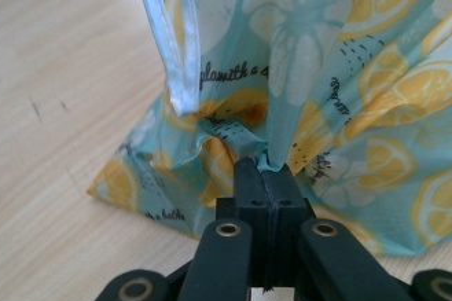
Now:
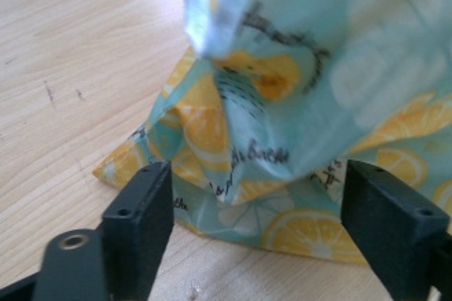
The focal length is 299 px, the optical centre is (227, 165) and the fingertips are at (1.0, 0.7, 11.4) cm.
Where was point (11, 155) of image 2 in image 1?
[5, 172]
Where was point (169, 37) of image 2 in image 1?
[144, 40]
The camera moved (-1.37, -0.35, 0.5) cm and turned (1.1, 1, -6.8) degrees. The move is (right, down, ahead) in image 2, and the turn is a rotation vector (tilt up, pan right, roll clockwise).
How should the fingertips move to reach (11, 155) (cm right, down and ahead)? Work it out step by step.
Match in image 1: (5, 172)
Lens distortion: small
Corrected for the turn = (5, 172) rotated by (-1.1, -1, 6.8) degrees = (-3, 151)
Disparity in x = -3 - 11 = -14 px
Pixels from centre = -3 - 227 = -230 px
Depth = (focal length * move right - pixels from centre * move ahead) / disparity = (299 * (-1.37) - (-230) * 0.5) / (-14) = (-409.63 - (-115)) / (-14) = -294.63 / (-14) = 21.0 cm
Right of the camera ~ -15.3 cm
Down from the camera ~ -0.7 cm
From the fingertips = (right, down, depth) - fingertips = (-15.3, -0.7, 21.0) - (1.0, 0.7, 11.4) = (-16.3, -1.4, 9.6) cm
Between the fingers? no
